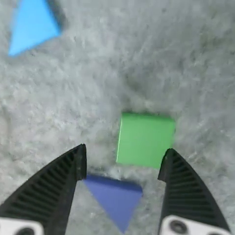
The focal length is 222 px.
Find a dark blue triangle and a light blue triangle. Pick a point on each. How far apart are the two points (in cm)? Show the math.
Dark blue triangle: pixel (114, 197), depth ~ 17.7 cm
Light blue triangle: pixel (33, 24), depth ~ 12.2 cm
Offset in the image plane ~ 12.5 cm
Depth offset = 17.7 - 12.2 = 5.5 cm
Straight-line distance = sqrt(offset in the image plane**2 + depth offset**2) = sqrt(12.5**2 + 5.5**2) = 13.7 cm
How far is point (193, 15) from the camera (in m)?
0.13
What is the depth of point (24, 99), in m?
0.15
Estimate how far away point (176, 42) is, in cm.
13.2
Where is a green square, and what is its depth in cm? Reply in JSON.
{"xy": [145, 139], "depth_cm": 15.1}
